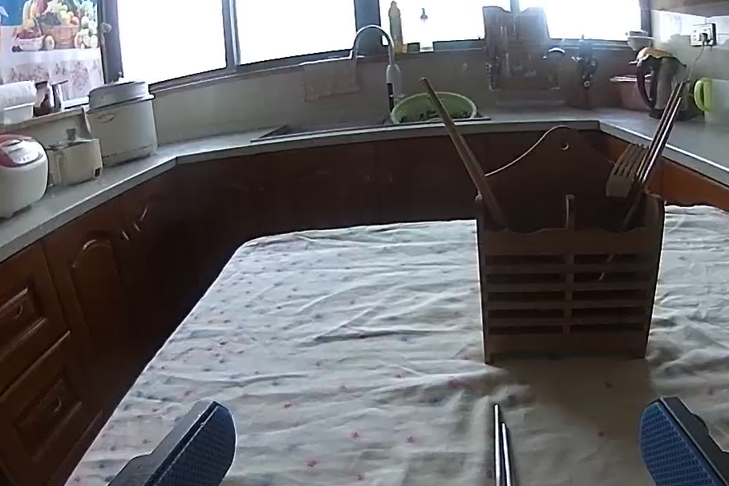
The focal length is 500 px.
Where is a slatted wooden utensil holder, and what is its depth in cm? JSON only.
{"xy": [556, 288], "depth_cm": 37.8}
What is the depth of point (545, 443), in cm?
31.1
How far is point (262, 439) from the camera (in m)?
0.327
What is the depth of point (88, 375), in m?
0.995
